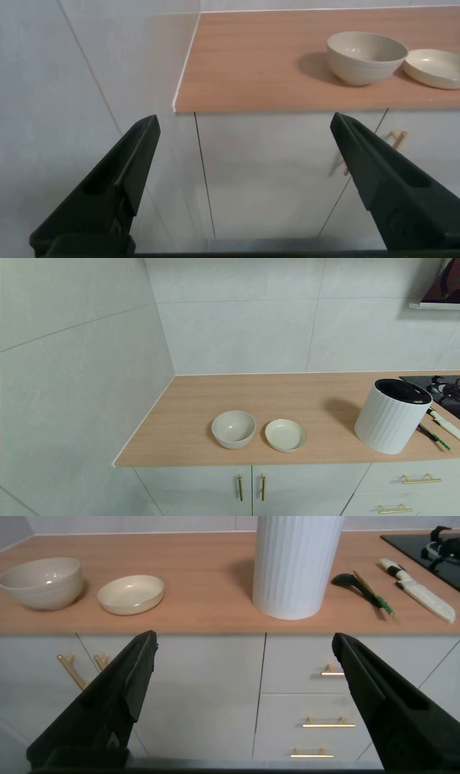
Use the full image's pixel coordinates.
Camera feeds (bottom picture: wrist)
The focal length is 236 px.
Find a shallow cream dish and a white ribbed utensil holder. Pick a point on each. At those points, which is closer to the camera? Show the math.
Shallow cream dish: pixel (131, 593), depth ≈ 51.4 cm
White ribbed utensil holder: pixel (297, 563), depth ≈ 37.2 cm
Depths: 37.2 < 51.4
Closer: white ribbed utensil holder
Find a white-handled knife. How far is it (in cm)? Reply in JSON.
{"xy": [418, 589], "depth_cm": 50.0}
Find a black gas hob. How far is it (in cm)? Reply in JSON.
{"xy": [415, 545], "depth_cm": 71.4}
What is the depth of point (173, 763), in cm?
98.2
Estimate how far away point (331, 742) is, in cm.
78.6
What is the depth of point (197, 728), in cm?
75.2
